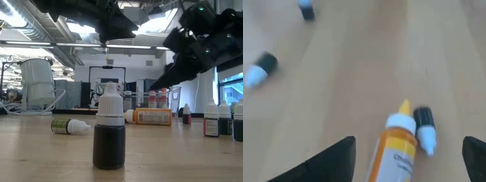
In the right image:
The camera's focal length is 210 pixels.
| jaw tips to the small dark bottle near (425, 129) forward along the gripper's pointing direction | 3.2 inches |
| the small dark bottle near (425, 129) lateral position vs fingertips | 0.8 inches right |
